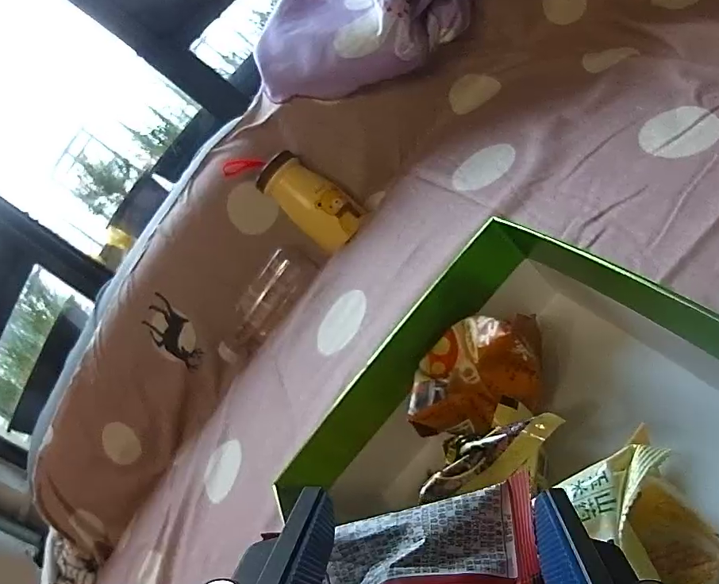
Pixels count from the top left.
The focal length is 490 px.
In camera coordinates, the point at (680, 570) has a depth of 12 cm.
The estimated depth of the point at (615, 28) from the camera is 45 cm.
The actual distance between the point at (680, 570) and the point at (302, 131) is close to 58 cm.
The camera sees the point at (302, 131) at a depth of 59 cm.
Seen from the camera, the point at (324, 285) lies at a depth of 55 cm.
From the camera, the point at (184, 118) is more distant than the point at (348, 228) by 67 cm.
The point at (366, 393) appears at a camera distance of 27 cm.
The straight-line distance between the point at (184, 118) and the point at (324, 285) is 95 cm.
